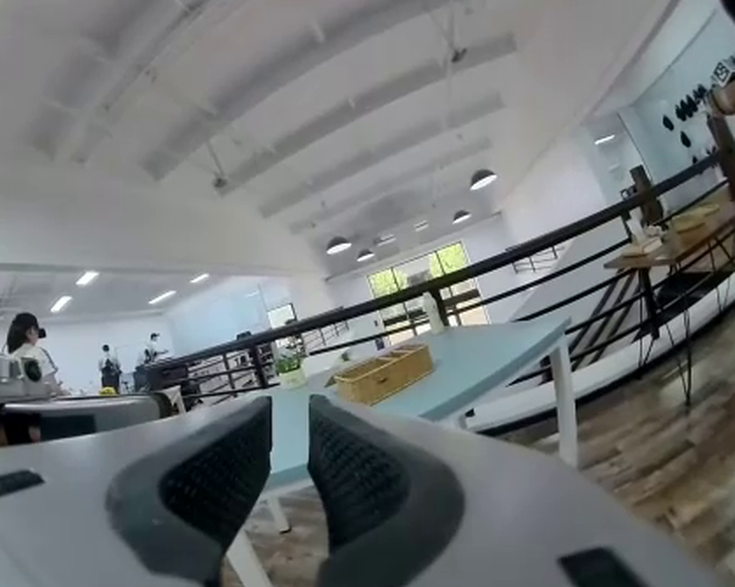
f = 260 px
Input: What distance separates the wicker box located at (383, 377) from the camera? Round it. Don't use digits.
Output: seventy-seven centimetres
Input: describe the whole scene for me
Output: Tilted wide-angle view of a bright indoor space with a white beamed ceiling, hanging dome lamps and wood-look flooring. A light blue table stands in front of a dark railing, with another table off to the right. A few people are in the background on the left, and the gripper's dark fingers are in the foreground.
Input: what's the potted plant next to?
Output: The potted plant is next to a wicker basket on the light blue table.
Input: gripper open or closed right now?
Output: Slightly open, nothing between the fingers.
